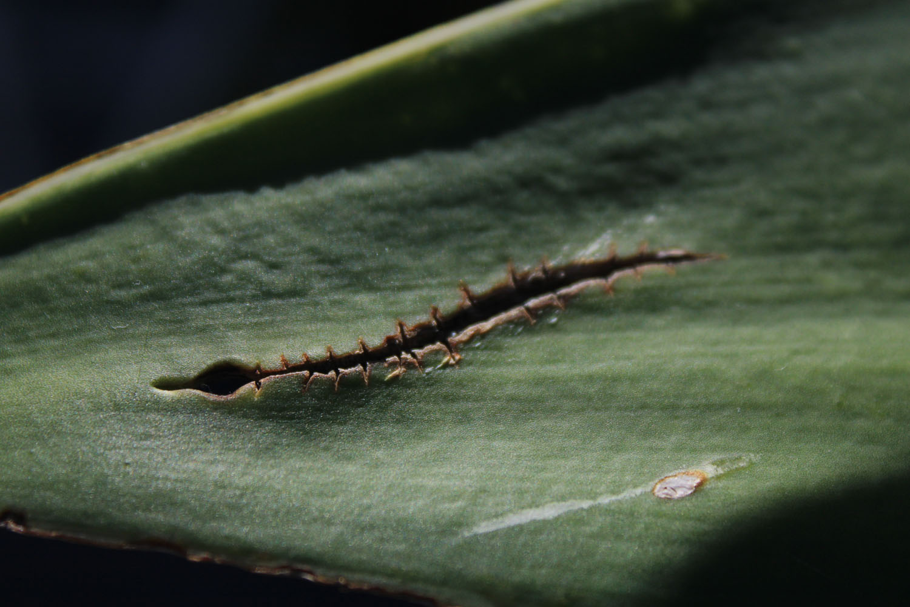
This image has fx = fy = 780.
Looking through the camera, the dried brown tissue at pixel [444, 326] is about 8 cm away.
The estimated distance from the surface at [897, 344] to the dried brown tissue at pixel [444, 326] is 4 cm.
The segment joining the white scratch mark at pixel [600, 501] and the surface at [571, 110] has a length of 4 cm.
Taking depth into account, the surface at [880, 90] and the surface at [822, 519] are 4 cm apart.
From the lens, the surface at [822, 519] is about 7 cm away.
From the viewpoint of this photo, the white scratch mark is 7 cm away.
